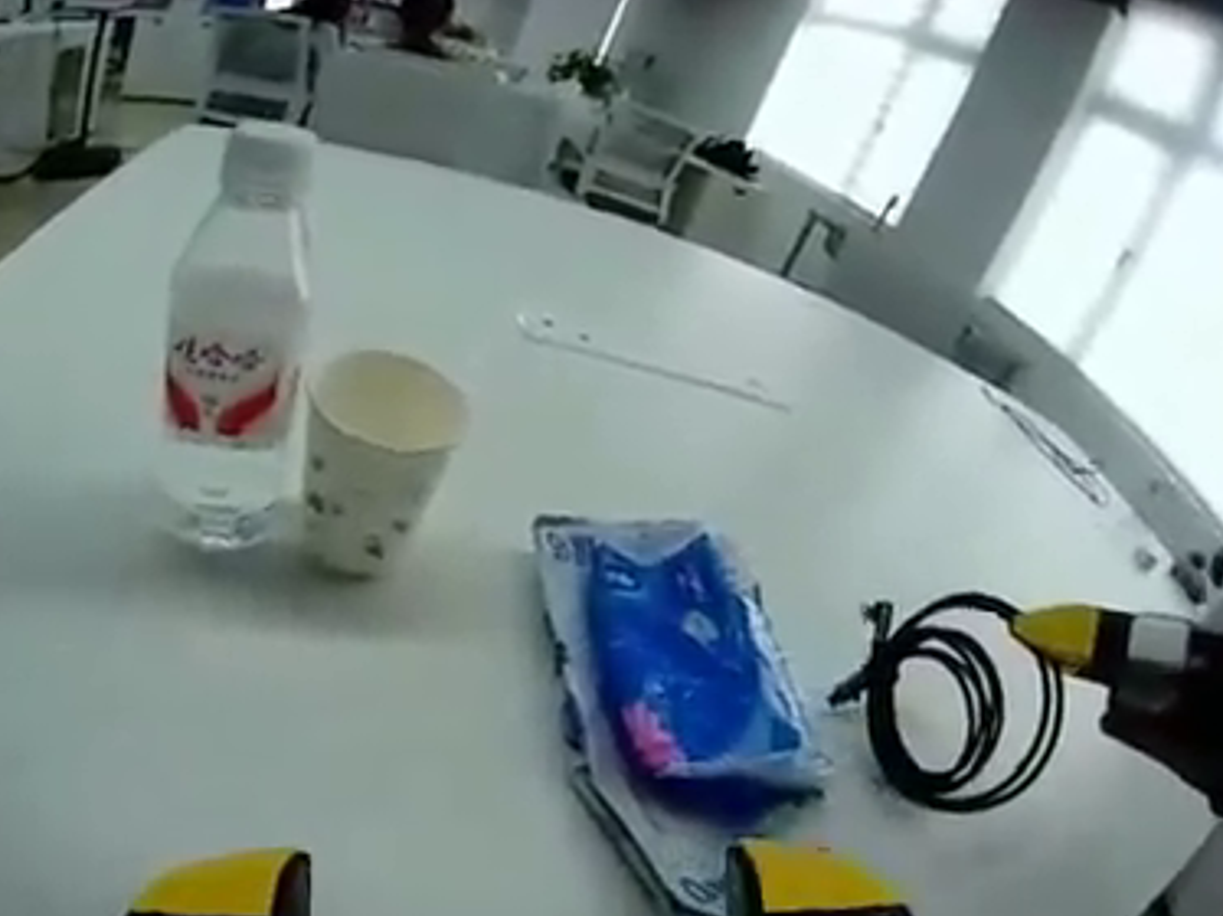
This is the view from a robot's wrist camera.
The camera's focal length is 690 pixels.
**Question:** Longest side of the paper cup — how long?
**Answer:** 9.6cm

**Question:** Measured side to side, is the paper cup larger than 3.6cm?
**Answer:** yes

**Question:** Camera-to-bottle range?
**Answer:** 20.5cm

